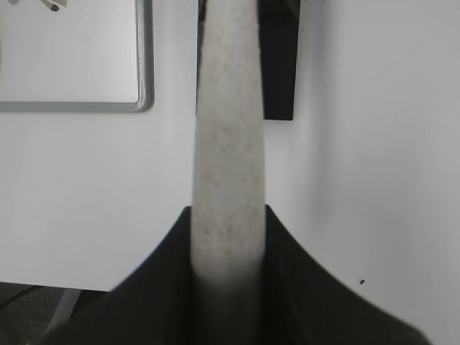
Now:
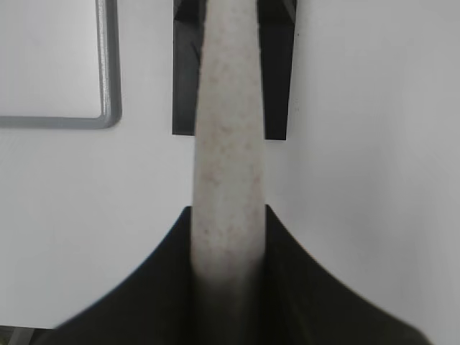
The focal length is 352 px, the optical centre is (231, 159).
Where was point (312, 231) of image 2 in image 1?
[318, 203]
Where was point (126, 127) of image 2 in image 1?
[157, 111]
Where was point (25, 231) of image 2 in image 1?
[72, 201]
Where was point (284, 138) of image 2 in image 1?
[291, 118]
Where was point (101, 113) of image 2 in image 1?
[138, 99]
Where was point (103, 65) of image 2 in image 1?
[140, 59]
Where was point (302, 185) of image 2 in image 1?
[308, 161]
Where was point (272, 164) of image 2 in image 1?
[281, 143]
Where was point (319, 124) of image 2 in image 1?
[322, 107]
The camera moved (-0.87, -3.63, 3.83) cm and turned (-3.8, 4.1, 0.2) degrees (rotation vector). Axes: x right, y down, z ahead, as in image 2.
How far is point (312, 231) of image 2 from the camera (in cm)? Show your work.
Match in image 1: (318, 203)
Lens distortion: small
Without the rotation = (318, 203) rotated by (3.8, -4.1, -0.2) degrees = (291, 179)
Parallax in y = 179 − 231 = -52 px
Pixels from centre = 179 − 159 = 20 px
Depth = (focal length × move down − pixels from centre × move ahead) / parallax = (352 × (-3.63) − 20 × 3.83) / (-52) = (-1277.76 − 76.6) / (-52) = -1354.36 / (-52) = 26.0 cm
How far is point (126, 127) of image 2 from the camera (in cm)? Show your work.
Match in image 1: (157, 111)
Lens distortion: small
Without the rotation = (157, 111) rotated by (3.8, -4.1, -0.2) degrees = (129, 86)
Parallax in y = 86 − 127 = -41 px
Pixels from centre = 86 − 159 = -73 px
Depth = (focal length × move down − pixels from centre × move ahead) / parallax = (352 × (-3.63) − (-73) × 3.83) / (-41) = (-1277.76 − (-279.59)) / (-41) = -998.17 / (-41) = 24.3 cm
